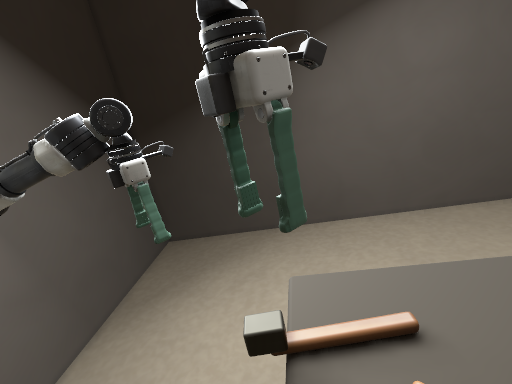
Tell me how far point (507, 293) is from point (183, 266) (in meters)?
2.149

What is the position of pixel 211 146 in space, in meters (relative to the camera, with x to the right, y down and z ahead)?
(-0.380, -0.388, 2.476)

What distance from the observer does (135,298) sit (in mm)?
2075

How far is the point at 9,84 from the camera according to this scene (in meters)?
1.504

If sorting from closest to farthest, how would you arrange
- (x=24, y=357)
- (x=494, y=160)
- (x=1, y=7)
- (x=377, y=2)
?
(x=24, y=357), (x=1, y=7), (x=377, y=2), (x=494, y=160)

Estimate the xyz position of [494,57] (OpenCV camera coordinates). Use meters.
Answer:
(1.647, -0.929, 2.004)

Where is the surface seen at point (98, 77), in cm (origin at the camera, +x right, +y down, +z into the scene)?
(-119.2, -86.7, 219.7)

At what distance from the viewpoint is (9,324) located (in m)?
1.333

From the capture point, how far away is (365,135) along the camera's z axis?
7.507 feet

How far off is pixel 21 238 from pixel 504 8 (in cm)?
317.9

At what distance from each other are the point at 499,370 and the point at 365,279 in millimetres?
263

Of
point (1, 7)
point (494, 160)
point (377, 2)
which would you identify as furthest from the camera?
point (494, 160)

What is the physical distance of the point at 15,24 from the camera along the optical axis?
62.52 inches

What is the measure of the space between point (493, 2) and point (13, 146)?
2.996 metres

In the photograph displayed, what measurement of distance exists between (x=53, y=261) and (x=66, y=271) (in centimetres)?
10.6

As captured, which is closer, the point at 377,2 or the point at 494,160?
the point at 377,2

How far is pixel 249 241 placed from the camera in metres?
2.532

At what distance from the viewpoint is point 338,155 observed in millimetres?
2368

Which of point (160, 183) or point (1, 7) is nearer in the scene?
point (1, 7)

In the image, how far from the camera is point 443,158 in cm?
227.4

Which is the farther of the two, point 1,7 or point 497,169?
point 497,169

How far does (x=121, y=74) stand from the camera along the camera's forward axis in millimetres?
2363

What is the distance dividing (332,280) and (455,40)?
2182mm
